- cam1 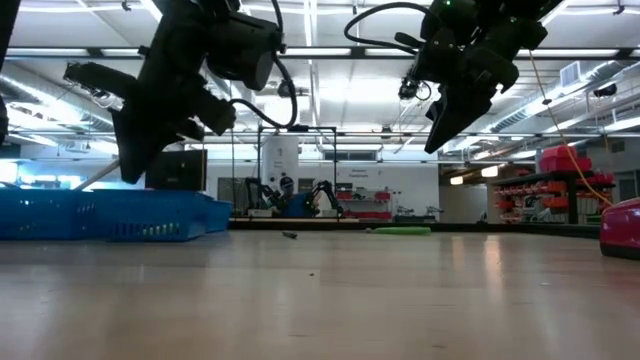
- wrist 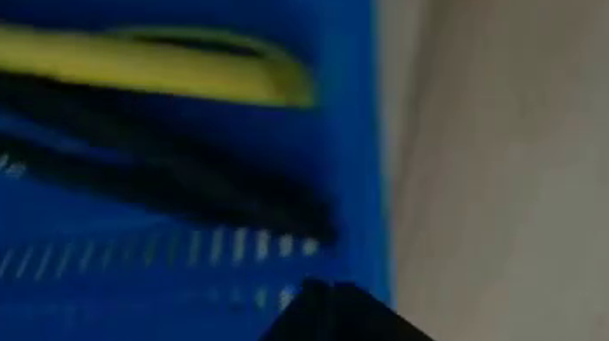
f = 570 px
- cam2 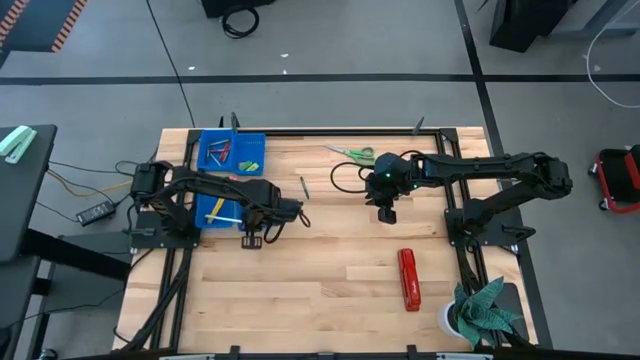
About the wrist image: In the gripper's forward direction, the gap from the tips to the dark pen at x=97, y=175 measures 5.1 cm.
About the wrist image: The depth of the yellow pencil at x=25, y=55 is 12.8 cm.
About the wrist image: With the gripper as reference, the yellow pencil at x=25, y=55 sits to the left.
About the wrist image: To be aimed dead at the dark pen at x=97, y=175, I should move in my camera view up.
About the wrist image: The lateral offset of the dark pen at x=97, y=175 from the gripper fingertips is 6.2 cm left.
